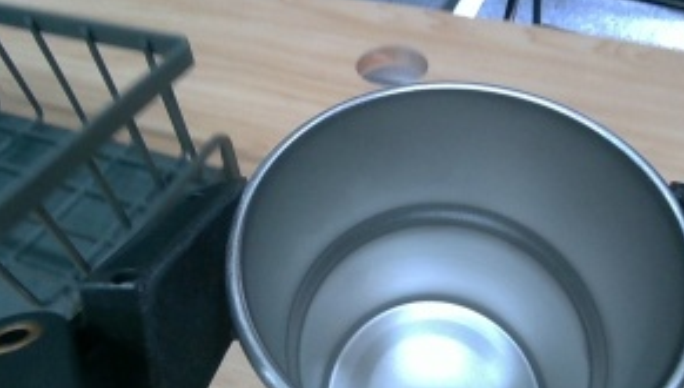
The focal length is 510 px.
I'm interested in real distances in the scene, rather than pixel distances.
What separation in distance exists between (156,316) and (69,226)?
0.182 m

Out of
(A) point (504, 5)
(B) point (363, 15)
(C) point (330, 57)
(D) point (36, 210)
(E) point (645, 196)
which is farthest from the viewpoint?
(A) point (504, 5)

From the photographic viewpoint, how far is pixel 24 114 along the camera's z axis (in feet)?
1.114

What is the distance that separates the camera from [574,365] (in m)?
0.104

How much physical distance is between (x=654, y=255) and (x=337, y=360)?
0.250ft

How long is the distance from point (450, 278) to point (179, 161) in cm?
15.0

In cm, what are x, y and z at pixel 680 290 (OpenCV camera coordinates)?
(5.3, 1.5, 7.5)

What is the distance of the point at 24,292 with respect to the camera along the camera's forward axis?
0.172 m

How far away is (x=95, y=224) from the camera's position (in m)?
0.223

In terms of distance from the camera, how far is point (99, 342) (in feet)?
0.211

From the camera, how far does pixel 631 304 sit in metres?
0.089

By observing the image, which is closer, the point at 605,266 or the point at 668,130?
the point at 605,266

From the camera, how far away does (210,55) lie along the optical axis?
37.4cm

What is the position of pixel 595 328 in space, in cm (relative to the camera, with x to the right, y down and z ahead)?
(5.1, 2.7, 9.9)

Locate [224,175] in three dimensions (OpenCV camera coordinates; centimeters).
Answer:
(-5.1, -0.8, 23.2)

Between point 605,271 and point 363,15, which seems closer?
point 605,271

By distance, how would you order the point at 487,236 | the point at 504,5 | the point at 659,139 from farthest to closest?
the point at 504,5 → the point at 659,139 → the point at 487,236

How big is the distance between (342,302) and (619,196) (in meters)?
0.067

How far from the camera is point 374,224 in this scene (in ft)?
0.395

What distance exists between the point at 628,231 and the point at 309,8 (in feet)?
1.215

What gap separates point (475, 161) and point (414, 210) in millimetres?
19

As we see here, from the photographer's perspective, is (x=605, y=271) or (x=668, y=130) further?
(x=668, y=130)

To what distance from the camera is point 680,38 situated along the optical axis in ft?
4.626
